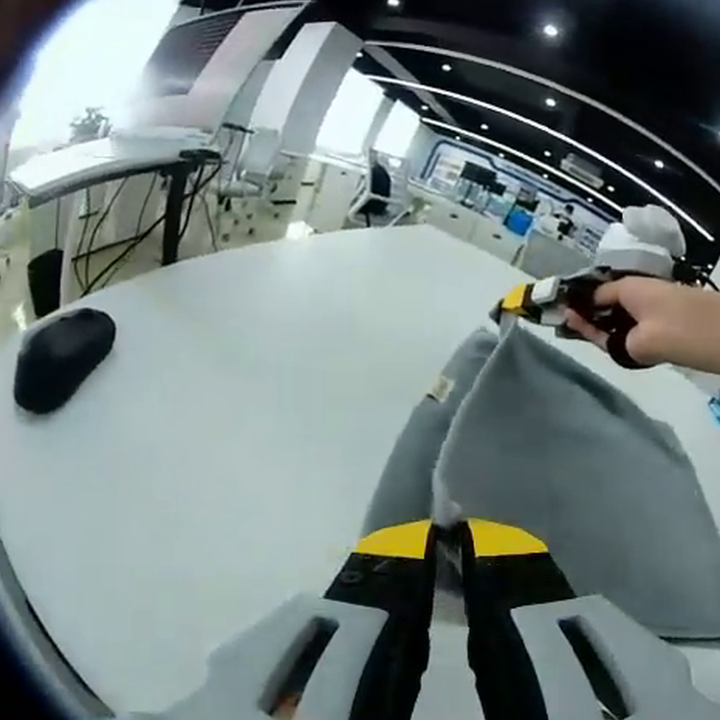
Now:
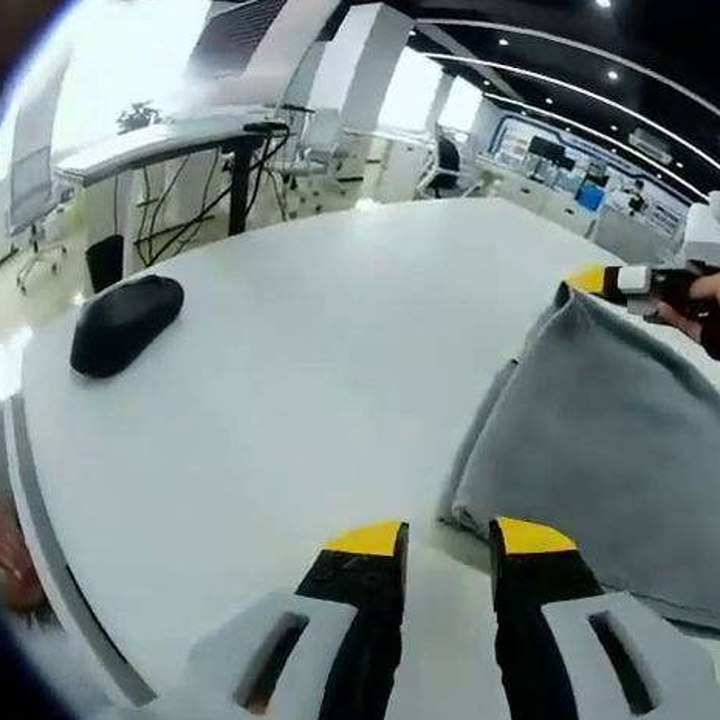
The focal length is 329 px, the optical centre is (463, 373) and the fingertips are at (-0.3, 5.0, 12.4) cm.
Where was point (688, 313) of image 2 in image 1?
[596, 322]
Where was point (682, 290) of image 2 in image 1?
[587, 296]
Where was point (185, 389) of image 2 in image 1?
[122, 424]
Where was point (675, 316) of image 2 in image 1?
[583, 324]
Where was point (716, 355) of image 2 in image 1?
[622, 361]
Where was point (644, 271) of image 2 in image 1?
[553, 281]
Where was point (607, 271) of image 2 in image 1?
[526, 290]
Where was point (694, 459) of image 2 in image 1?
[619, 474]
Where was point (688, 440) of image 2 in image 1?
[610, 457]
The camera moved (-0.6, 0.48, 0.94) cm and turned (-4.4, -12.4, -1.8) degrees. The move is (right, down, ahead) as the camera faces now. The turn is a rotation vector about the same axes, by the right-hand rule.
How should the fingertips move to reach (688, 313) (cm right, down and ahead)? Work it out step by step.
In image 1: (596, 322)
Lens distortion: too large to triangulate
Depth ≈ 23.0 cm
Right of the camera ≈ 19.3 cm
Down from the camera ≈ -5.2 cm
From the fingertips = (right, down, depth) - fingertips = (19.3, -5.2, 23.0) - (-0.3, 5.0, 12.4) = (19.6, -10.2, 10.6) cm
Between the fingers? no
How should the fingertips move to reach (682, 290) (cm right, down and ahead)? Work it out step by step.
In image 1: (587, 296)
Lens distortion: too large to triangulate
Depth ≈ 22.2 cm
Right of the camera ≈ 18.1 cm
Down from the camera ≈ -6.9 cm
From the fingertips = (right, down, depth) - fingertips = (18.1, -6.9, 22.2) - (-0.3, 5.0, 12.4) = (18.4, -11.9, 9.8) cm
Between the fingers? no
